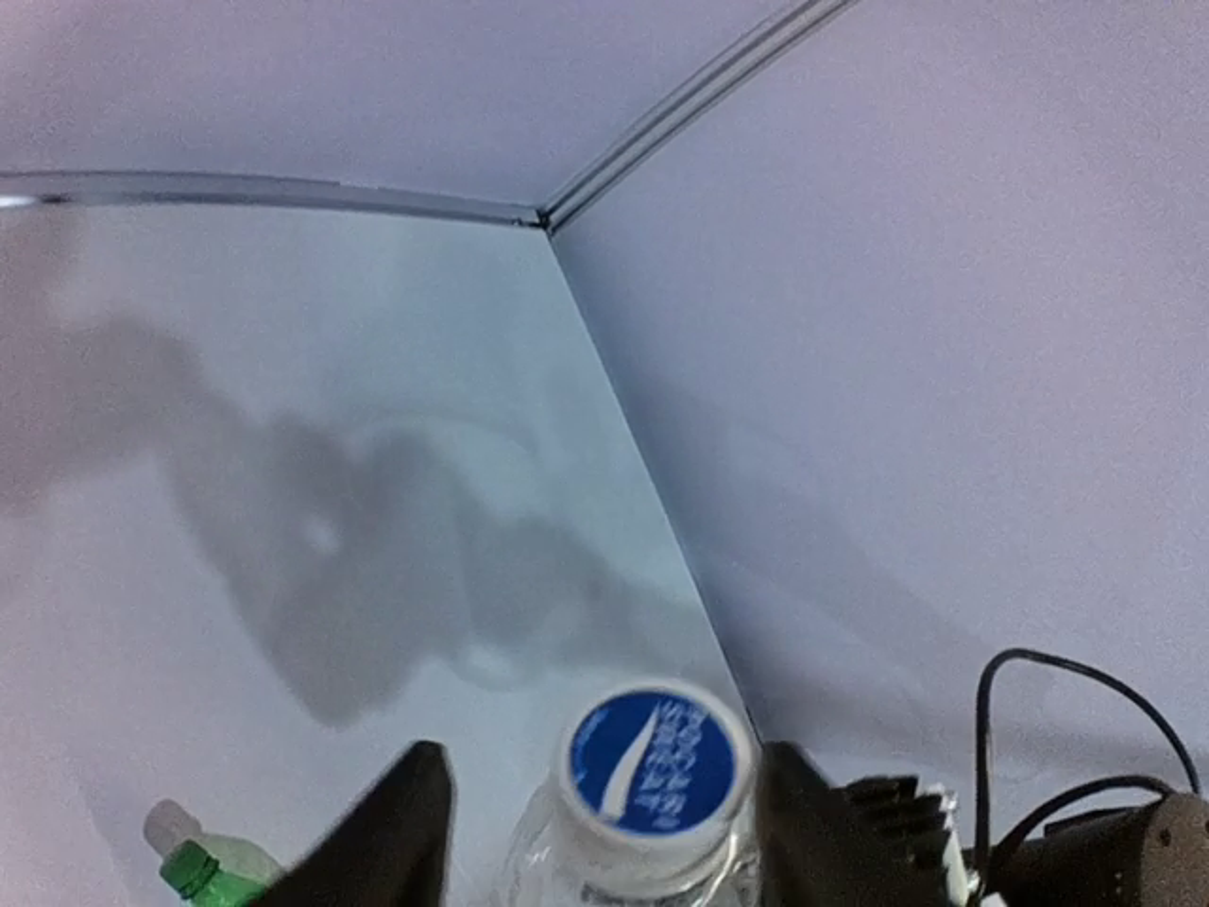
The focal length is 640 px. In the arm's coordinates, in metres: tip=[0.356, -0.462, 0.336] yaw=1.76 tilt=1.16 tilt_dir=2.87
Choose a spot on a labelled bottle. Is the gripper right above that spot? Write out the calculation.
Labelled bottle: pixel (635, 821)
Where the gripper would land: (601, 777)
Gap right in the image: about -0.007 m (measured parallel to the ground, though from here the point appears right of the landing spot)
Gap up in the image: about -0.007 m
Image right, in the arm's axes = (cos(yaw), sin(yaw)) = (cos(1.76), sin(1.76)) = (-0.188, 0.982)
Image up, in the arm's axes = (-sin(yaw), cos(yaw)) = (-0.982, -0.188)
Move = gap right * image right + gap up * image up = -0.007 * (-0.188, 0.982) + (-0.007) * (-0.982, -0.188) = (0.008, -0.006) m
New position = tip + move = (0.356, -0.462) + (0.008, -0.006) = (0.364, -0.468) m
Distance to move = sqrt(0.008^2 + (-0.006)^2) = 0.010 m
Lined up (within 0.02 m)? 0.010 < 0.02, so yes
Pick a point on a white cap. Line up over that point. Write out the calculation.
White cap: pixel (170, 826)
Where the gripper would land: (601, 777)
Gap right in the image: about -0.003 m
Gap up in the image: about -0.054 m
Image right, in the arm's axes = (cos(yaw), sin(yaw)) = (cos(1.76), sin(1.76)) = (-0.188, 0.982)
Image up, in the arm's axes = (-sin(yaw), cos(yaw)) = (-0.982, -0.188)
Move = gap right * image right + gap up * image up = -0.003 * (-0.188, 0.982) + (-0.054) * (-0.982, -0.188) = (0.054, 0.007) m
New position = tip + move = (0.356, -0.462) + (0.054, 0.007) = (0.410, -0.455) m
Distance to move = sqrt(0.054^2 + 0.007^2) = 0.054 m
Lined up to begin with (within 0.02 m)? 0.054 >= 0.02, so no
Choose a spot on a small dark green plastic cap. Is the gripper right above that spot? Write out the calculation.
Small dark green plastic cap: pixel (191, 868)
Where the gripper would land: (601, 777)
Gap right in the image: about 0.003 m
Gap up in the image: about -0.071 m
Image right, in the arm's axes = (cos(yaw), sin(yaw)) = (cos(1.76), sin(1.76)) = (-0.188, 0.982)
Image up, in the arm's axes = (-sin(yaw), cos(yaw)) = (-0.982, -0.188)
Move = gap right * image right + gap up * image up = 0.003 * (-0.188, 0.982) + (-0.071) * (-0.982, -0.188) = (0.069, 0.016) m
New position = tip + move = (0.356, -0.462) + (0.069, 0.016) = (0.425, -0.446) m
Distance to move = sqrt(0.069^2 + 0.016^2) = 0.071 m
Lined up (within 0.02 m)? 0.071 >= 0.02, so no
